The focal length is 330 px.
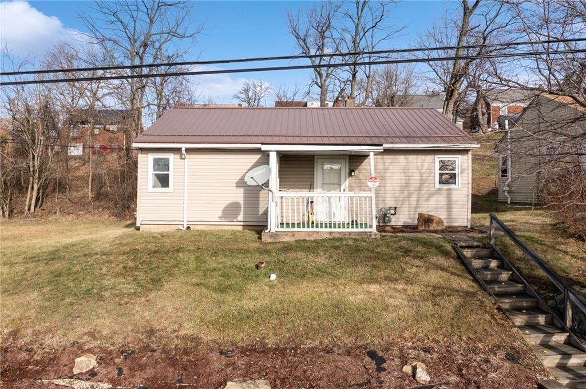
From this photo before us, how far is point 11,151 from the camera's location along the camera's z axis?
1795cm

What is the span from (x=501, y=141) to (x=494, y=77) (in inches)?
80.8

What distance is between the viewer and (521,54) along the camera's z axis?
5.01 meters

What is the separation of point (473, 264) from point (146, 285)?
654 cm

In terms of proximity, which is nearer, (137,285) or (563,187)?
(137,285)

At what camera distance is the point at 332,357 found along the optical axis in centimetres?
436

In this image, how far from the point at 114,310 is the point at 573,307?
778cm

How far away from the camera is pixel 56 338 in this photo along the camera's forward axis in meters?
4.80

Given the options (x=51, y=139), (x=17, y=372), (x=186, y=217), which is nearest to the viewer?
(x=17, y=372)

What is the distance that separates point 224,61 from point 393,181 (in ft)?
22.0

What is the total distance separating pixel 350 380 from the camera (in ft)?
13.0

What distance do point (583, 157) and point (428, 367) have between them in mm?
4772

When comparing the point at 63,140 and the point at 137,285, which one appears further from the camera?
the point at 63,140

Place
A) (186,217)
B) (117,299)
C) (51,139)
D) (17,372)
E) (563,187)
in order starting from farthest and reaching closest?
(51,139) → (186,217) → (563,187) → (117,299) → (17,372)

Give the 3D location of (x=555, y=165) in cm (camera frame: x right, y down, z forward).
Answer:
(497, -54, 616)

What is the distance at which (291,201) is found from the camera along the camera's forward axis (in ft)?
33.5

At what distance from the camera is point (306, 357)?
14.3 feet

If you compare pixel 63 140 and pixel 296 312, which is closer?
pixel 296 312

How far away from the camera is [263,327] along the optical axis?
194 inches

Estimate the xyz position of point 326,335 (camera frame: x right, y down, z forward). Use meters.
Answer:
(0.49, 2.06, 4.77)

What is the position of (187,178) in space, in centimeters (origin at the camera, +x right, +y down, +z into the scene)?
(-330, -50, 1023)

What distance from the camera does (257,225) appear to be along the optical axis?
33.6 ft

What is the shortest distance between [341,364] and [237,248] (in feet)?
13.8
